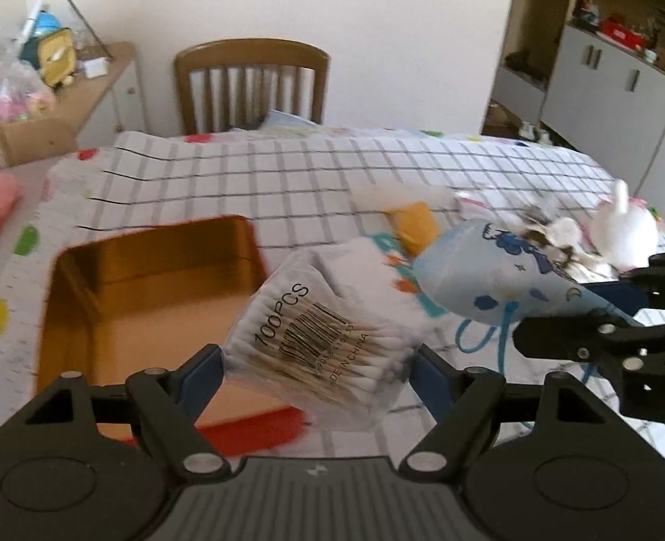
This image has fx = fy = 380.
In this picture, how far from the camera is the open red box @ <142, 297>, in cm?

approx. 32.4 cm

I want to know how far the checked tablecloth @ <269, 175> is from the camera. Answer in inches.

approx. 18.8 in

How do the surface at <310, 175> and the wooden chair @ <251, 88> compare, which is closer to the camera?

the surface at <310, 175>

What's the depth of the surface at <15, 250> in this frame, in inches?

approx. 13.5 in

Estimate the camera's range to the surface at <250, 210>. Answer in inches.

approx. 16.8 in

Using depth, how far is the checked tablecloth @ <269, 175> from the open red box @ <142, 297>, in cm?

approx. 23.5 cm

